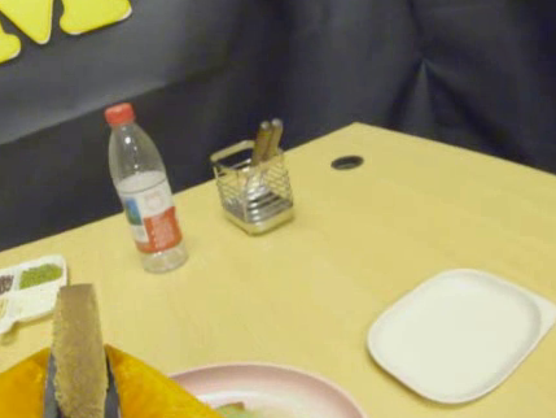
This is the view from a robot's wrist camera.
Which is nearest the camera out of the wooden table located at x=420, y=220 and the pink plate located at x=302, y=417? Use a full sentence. Checking the wooden table located at x=420, y=220 against the pink plate located at x=302, y=417, the one with less depth is the pink plate.
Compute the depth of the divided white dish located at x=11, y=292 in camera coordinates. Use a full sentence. Seen from the camera, the divided white dish located at x=11, y=292 lies at a depth of 45.7 cm.
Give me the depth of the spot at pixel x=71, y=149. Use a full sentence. The z-distance from the camera to the spot at pixel x=71, y=149 is 72.6 cm.
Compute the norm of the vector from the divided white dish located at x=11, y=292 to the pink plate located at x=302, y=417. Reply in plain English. Straight-line distance, the divided white dish located at x=11, y=292 to the pink plate located at x=302, y=417: 42.0 cm.
